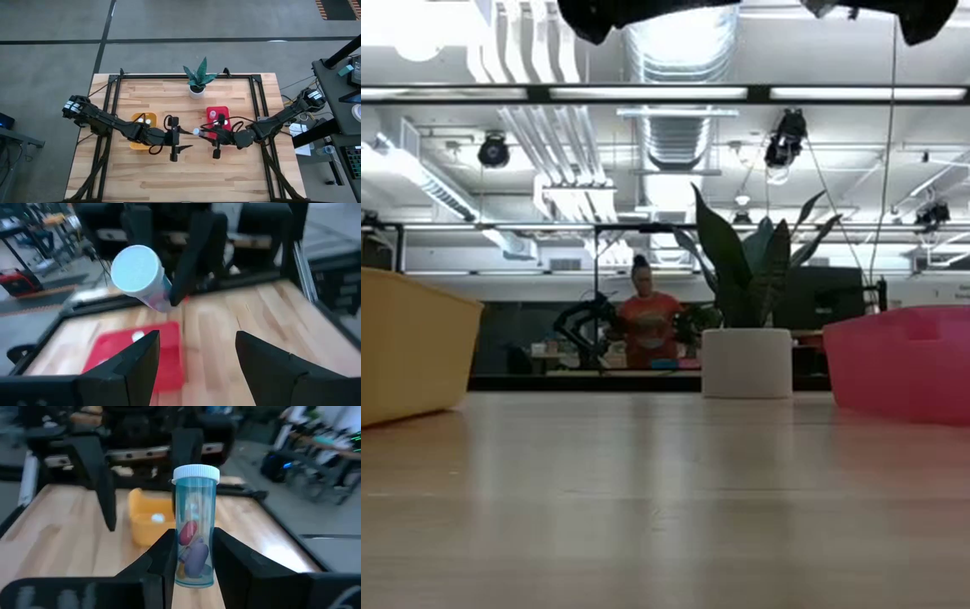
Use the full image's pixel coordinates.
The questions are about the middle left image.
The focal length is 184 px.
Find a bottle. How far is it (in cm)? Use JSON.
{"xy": [139, 275], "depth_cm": 9.0}
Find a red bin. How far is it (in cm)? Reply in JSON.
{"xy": [168, 358], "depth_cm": 38.5}
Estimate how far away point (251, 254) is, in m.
0.179
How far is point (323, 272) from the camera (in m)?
0.496
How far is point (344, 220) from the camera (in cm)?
259.3
